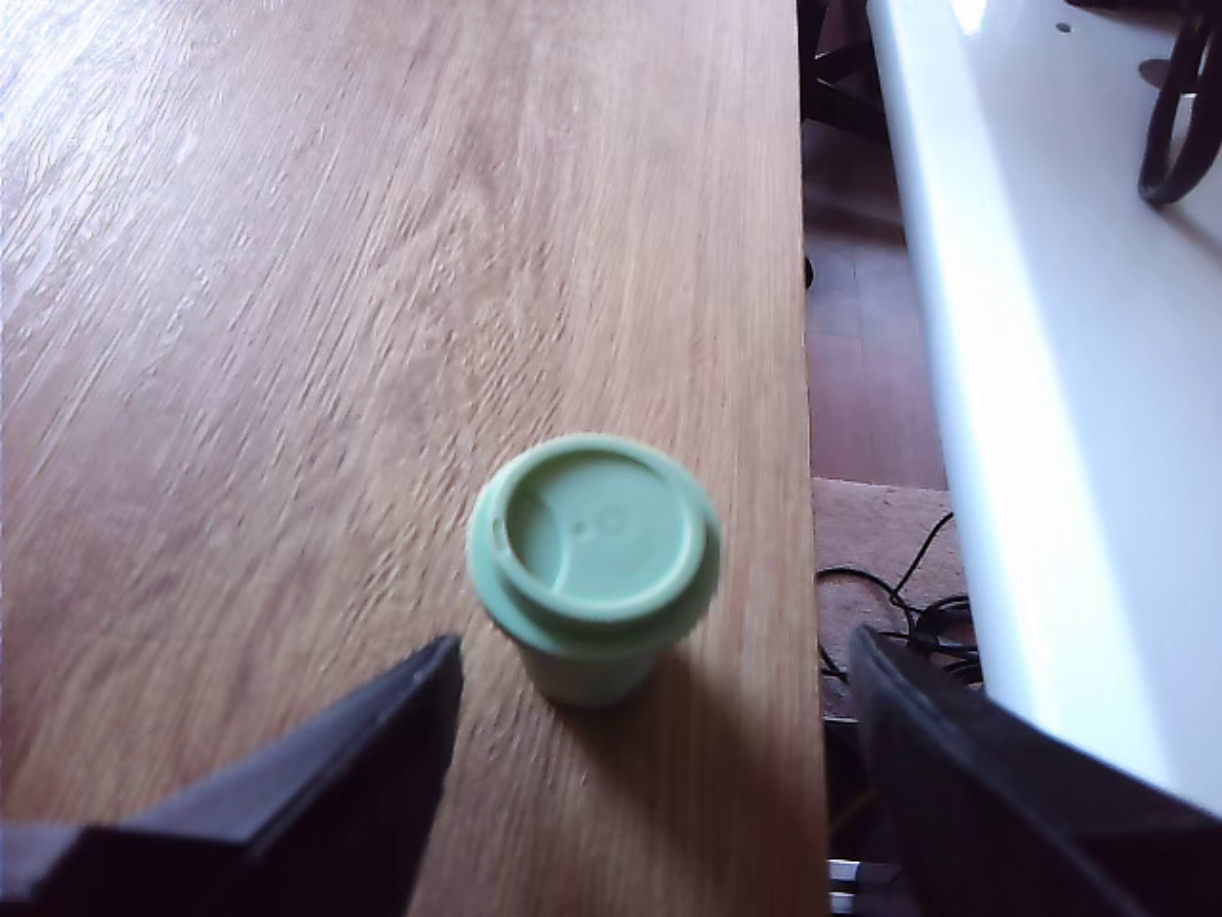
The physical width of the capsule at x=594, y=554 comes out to 3.4 cm.
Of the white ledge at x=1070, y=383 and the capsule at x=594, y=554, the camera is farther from the white ledge.
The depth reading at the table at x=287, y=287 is 20.0 cm.
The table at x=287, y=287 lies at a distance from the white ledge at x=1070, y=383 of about 17.7 cm.
